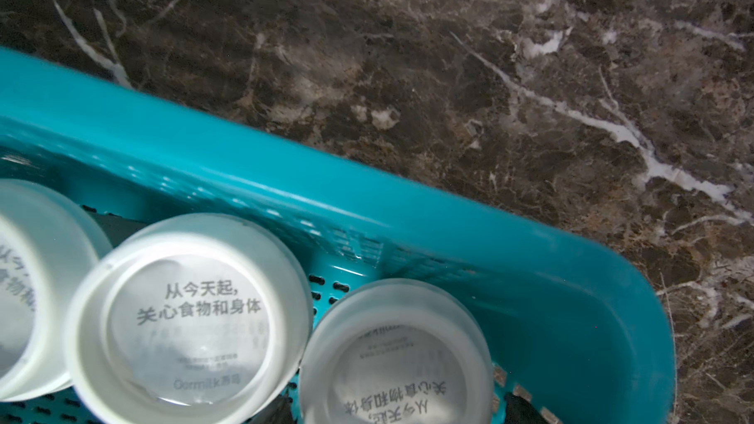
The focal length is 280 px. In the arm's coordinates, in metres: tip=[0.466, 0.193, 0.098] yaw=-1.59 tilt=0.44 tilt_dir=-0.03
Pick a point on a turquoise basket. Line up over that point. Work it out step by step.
Turquoise basket: pixel (142, 159)
Where the gripper would land: (396, 407)
Offset right in the picture ≈ -0.064 m
Offset up in the picture ≈ 0.072 m
Picture right, in the arm's axes = (cos(yaw), sin(yaw)) = (cos(-1.59), sin(-1.59)) = (-0.019, -1.000)
Picture up, in the arm's axes = (-sin(yaw), cos(yaw)) = (1.000, -0.019)
Move = offset right * picture right + offset up * picture up = -0.064 * (-0.019, -1.000) + 0.072 * (1.000, -0.019) = (0.073, 0.063) m
Goal = tip + move = (0.466, 0.193) + (0.073, 0.063) = (0.539, 0.256) m
Distance to move = sqrt(0.073^2 + 0.063^2) = 0.096 m
Already lined up (within 0.02 m)? 0.096 >= 0.02, so no
